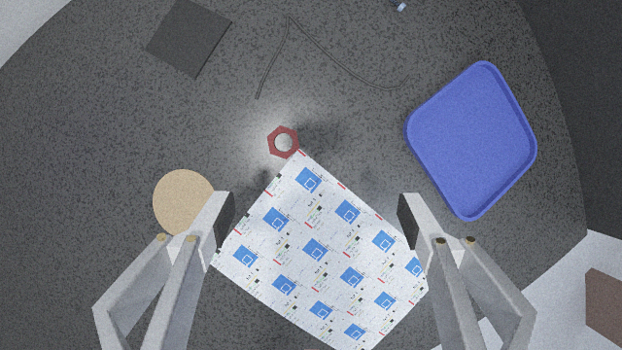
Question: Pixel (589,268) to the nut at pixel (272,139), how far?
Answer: 226.7 cm

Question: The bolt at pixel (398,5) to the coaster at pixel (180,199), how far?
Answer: 41.7 cm

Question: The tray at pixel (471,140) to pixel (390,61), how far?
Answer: 17.0 cm

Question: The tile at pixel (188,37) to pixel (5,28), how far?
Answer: 49.1 cm

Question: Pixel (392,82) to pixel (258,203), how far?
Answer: 25.1 cm

